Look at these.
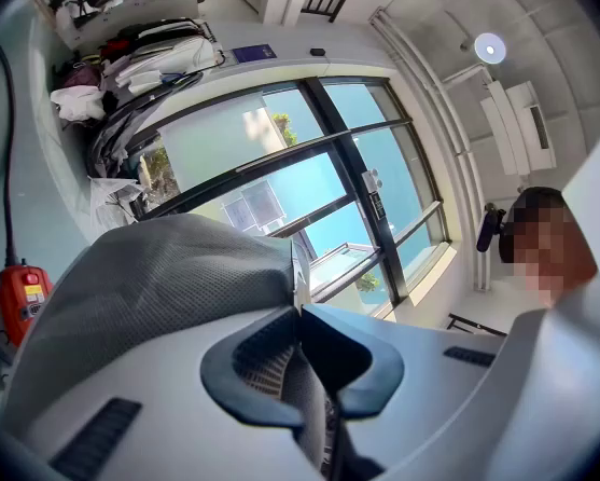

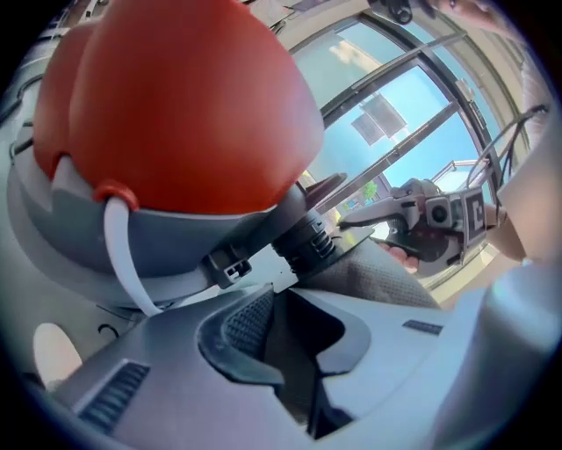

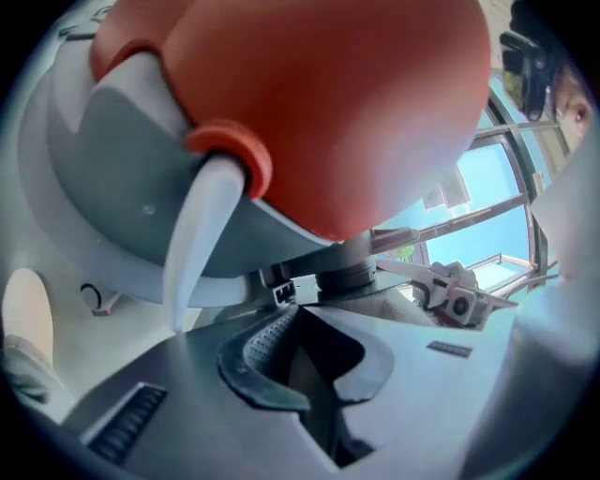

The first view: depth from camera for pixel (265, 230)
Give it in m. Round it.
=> Somewhere near 1.6m.
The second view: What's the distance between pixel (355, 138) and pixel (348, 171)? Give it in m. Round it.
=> Looks like 0.3m.
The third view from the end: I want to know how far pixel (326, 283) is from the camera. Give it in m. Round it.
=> That's 1.8m.
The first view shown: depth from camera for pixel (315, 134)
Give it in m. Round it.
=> Roughly 1.7m from the viewpoint.
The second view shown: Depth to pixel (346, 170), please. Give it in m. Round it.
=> Roughly 1.2m.
